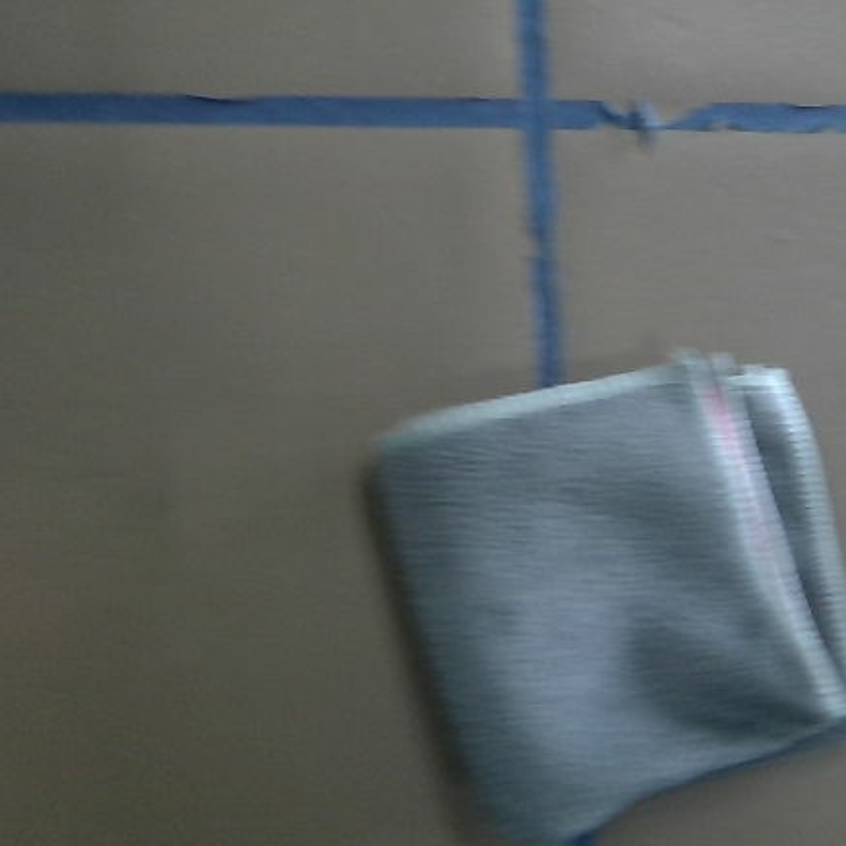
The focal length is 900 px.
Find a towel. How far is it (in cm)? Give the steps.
Pixel: (614, 544)
Opposite edges: (425, 649), (834, 529)
Size in pixels = √((834 - 425)² + (649 - 529)²) = 426 px
Physical size ≈ 13.6 cm
Distance = focal length × physical size / size in pixels = 900 × 13.6 / 426 = 28.7 cm
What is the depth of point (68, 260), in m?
0.28
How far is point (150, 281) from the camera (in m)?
0.28
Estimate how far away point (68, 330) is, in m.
0.28
